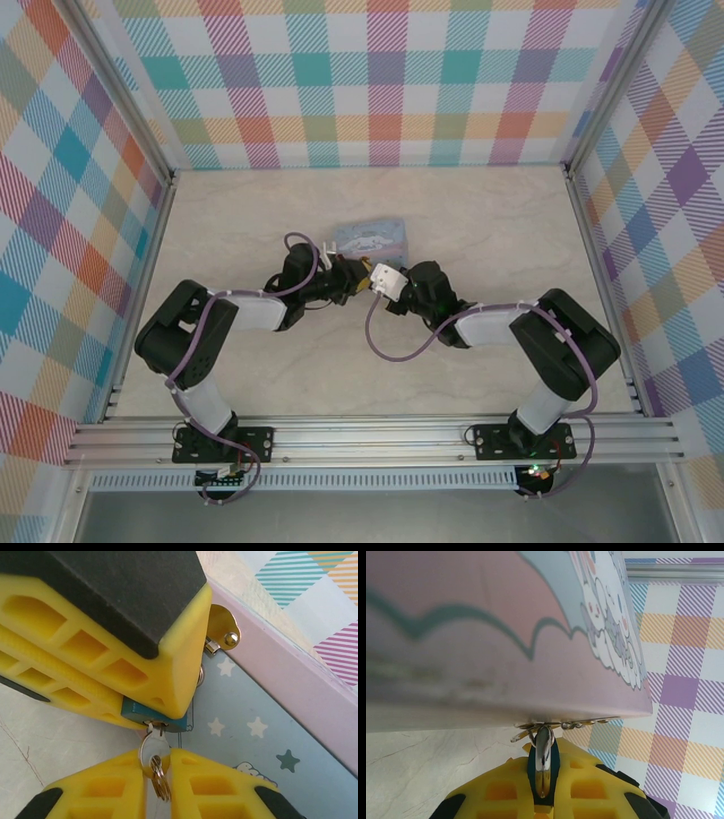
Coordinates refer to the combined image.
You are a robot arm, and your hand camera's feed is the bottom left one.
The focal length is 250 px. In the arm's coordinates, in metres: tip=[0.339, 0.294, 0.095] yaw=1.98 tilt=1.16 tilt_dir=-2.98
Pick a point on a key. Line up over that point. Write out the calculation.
Key: pixel (152, 744)
Where the gripper would land: (92, 796)
Gap right in the image ~ -0.009 m, ignoring height (the point only appears right of the landing spot because of the viewpoint)
Gap up in the image ~ 0.001 m
Image right, in the arm's axes = (cos(yaw), sin(yaw)) = (cos(1.98), sin(1.98)) = (-0.398, 0.917)
Image up, in the arm's axes = (-sin(yaw), cos(yaw)) = (-0.917, -0.398)
Move = gap right * image right + gap up * image up = -0.009 * (-0.398, 0.917) + 0.001 * (-0.917, -0.398) = (0.003, -0.009) m
Target = tip + move = (0.339, 0.294) + (0.003, -0.009) = (0.342, 0.285) m
Distance to move = sqrt(0.003**2 + (-0.009)**2) = 0.009 m
Lined up to begin with (within 0.02 m)? 0.009 < 0.02, so yes
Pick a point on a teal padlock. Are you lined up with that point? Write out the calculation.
Teal padlock: pixel (152, 717)
Where the gripper would land: (92, 796)
Gap right in the image ~ -0.015 m, ignoring height (the point only appears right of the landing spot because of the viewpoint)
Gap up in the image ~ 0.006 m
Image right, in the arm's axes = (cos(yaw), sin(yaw)) = (cos(1.98), sin(1.98)) = (-0.398, 0.917)
Image up, in the arm's axes = (-sin(yaw), cos(yaw)) = (-0.917, -0.398)
Move = gap right * image right + gap up * image up = -0.015 * (-0.398, 0.917) + 0.006 * (-0.917, -0.398) = (0.000, -0.016) m
Target = tip + move = (0.339, 0.294) + (0.000, -0.016) = (0.339, 0.278) m
Distance to move = sqrt(0.000**2 + (-0.016)**2) = 0.016 m
Lined up (within 0.02 m)? 0.016 < 0.02, so yes
